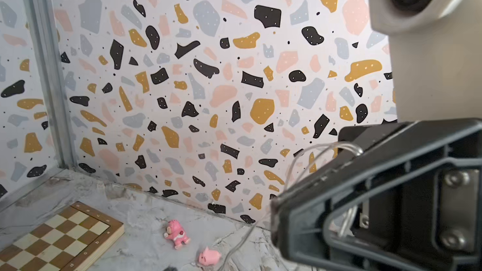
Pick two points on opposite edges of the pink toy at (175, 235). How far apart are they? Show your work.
Physical size ≈ 5.6 cm
Edge pixels: (168, 224), (182, 245)
Size in pixels = √((182 - 168)² + (245 - 224)²) = 25 px
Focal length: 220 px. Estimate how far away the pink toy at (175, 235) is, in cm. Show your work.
Depth = focal length · physical size / size in pixels = 220 · 5.6 / 25 = 49.3 cm
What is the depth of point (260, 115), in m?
0.52
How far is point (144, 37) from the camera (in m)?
0.46
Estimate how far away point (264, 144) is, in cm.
55.7
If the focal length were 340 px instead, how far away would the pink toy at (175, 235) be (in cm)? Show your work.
Depth = focal length · physical size / size in pixels = 340 · 5.6 / 25 = 76.2 cm
